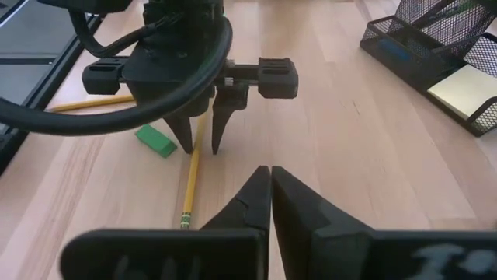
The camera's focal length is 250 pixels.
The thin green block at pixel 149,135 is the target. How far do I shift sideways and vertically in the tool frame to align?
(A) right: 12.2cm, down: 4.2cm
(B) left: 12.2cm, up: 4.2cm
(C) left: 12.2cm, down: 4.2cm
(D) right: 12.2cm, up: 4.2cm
C
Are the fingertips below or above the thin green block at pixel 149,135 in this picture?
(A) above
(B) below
B
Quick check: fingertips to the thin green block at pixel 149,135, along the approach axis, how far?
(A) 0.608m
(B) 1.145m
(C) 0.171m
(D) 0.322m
C
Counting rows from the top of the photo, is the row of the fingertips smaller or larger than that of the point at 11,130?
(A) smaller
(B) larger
B
